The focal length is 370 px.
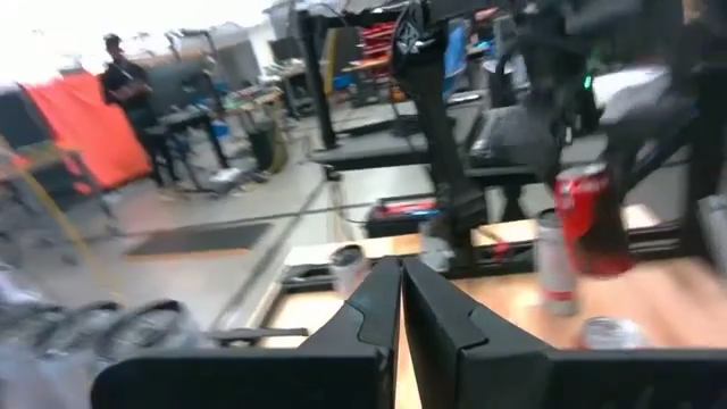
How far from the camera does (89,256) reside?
3323 mm

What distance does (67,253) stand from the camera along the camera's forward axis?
3488 mm

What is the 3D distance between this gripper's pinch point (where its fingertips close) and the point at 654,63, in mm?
334

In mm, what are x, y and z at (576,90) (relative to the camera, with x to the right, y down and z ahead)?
(207, -116, 359)

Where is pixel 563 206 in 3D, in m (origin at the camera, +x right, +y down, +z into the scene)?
(0.224, -0.002, 0.416)

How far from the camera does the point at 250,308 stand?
6.878ft

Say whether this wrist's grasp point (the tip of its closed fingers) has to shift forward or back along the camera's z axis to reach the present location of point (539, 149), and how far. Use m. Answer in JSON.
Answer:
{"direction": "forward", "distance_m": 0.263}

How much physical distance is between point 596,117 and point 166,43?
4994mm

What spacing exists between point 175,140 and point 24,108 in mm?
1318

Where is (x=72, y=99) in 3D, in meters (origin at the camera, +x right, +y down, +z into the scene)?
(-3.222, -1.186, 3.978)

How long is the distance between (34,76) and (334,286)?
4792 millimetres

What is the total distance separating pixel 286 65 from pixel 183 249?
308.2 cm

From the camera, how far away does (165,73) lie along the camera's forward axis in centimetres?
362.8

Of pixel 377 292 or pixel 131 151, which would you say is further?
pixel 131 151

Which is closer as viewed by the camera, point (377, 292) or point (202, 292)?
point (377, 292)

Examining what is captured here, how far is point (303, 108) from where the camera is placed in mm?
5238

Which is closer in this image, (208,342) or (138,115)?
(208,342)

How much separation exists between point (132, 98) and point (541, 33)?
13.935 feet

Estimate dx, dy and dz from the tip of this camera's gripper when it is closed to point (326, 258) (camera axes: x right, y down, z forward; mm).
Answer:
(-99, 93, 705)

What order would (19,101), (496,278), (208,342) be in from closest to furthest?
(208,342) → (496,278) → (19,101)

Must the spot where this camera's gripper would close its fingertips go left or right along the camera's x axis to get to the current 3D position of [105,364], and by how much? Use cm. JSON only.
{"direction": "left", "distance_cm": 16.6}

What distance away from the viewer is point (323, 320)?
65.8cm

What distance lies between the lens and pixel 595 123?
1.214 ft

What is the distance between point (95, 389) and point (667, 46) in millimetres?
400

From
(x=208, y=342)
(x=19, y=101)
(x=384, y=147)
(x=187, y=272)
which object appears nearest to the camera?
(x=208, y=342)

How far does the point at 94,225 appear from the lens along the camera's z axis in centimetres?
391.7

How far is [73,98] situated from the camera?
398.8 centimetres
